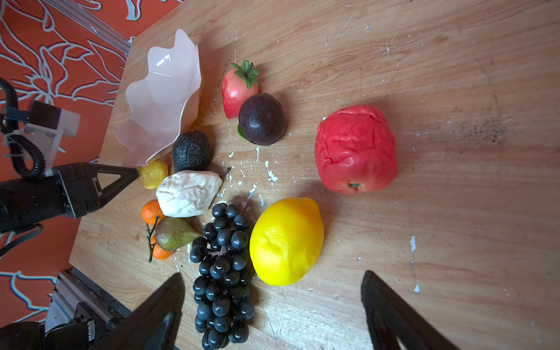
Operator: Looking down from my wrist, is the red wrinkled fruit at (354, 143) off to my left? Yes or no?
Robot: No.
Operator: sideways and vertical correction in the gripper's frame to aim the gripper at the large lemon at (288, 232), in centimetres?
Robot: In gripper coordinates, pointing the fingers straight at the large lemon at (288, 232) calls for a shift of 1.2 cm to the right and 3.7 cm down.
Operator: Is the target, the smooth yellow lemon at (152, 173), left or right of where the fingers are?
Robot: My answer: left.
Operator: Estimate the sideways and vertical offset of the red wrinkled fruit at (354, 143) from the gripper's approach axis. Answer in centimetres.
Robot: To line the gripper up with the red wrinkled fruit at (354, 143) in its own frame, it should move 6.2 cm to the right and 3.7 cm up.
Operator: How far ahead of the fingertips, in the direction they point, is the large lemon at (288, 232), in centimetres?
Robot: 7.2 cm.
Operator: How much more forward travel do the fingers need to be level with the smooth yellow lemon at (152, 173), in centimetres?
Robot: Roughly 26.0 cm ahead of the tips.
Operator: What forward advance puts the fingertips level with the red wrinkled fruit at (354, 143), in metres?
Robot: 0.084 m in the pointing direction.
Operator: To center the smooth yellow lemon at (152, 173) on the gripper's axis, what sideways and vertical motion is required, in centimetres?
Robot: Move 22.9 cm to the left and 7.9 cm down.
